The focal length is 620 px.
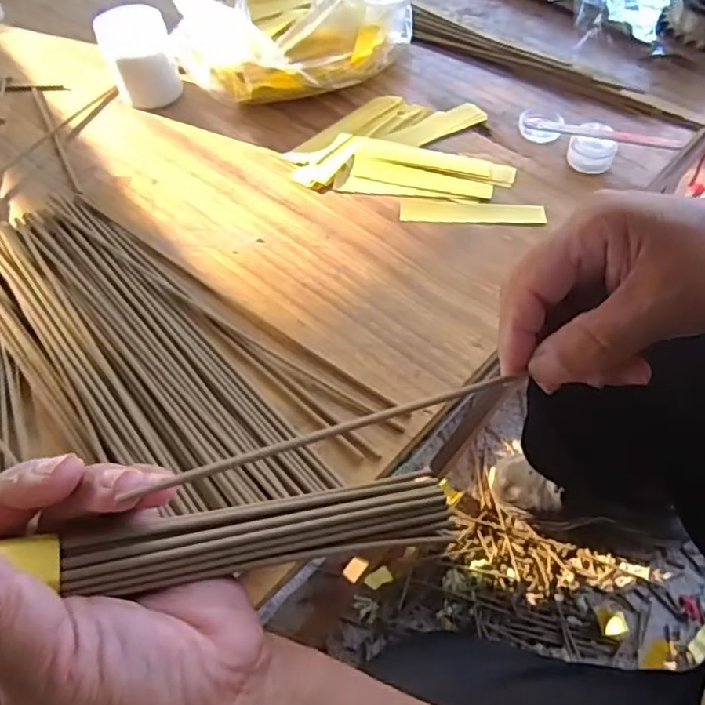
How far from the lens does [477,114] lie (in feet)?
1.72

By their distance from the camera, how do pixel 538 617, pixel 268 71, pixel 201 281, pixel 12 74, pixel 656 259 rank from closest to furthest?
1. pixel 656 259
2. pixel 201 281
3. pixel 268 71
4. pixel 12 74
5. pixel 538 617

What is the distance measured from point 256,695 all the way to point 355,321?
0.25 meters

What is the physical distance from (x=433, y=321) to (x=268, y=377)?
115mm

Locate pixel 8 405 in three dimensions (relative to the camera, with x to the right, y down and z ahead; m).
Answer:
(-0.206, 0.030, 0.393)

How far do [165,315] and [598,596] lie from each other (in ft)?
1.93

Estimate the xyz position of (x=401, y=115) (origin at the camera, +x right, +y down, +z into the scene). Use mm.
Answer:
(45, -207, 524)

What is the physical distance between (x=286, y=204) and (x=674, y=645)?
0.62m

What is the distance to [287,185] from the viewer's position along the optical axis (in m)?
0.49

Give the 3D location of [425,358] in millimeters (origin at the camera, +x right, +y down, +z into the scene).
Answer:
(49, 3, 398)

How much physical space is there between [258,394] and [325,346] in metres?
0.05

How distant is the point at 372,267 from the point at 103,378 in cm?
19.1

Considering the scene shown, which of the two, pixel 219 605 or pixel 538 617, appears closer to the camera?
pixel 219 605

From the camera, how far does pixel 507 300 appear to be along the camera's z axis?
0.23 m

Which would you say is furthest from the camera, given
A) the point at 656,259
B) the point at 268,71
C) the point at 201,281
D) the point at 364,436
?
the point at 268,71

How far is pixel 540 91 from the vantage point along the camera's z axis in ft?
1.76

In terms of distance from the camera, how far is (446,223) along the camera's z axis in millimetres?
462

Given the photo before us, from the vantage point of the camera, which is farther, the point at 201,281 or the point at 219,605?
the point at 201,281

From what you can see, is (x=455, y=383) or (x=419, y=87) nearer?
(x=455, y=383)

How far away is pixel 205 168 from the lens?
0.51 m

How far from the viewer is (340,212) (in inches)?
18.73

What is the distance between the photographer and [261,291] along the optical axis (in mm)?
437

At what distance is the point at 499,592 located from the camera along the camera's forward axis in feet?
2.36
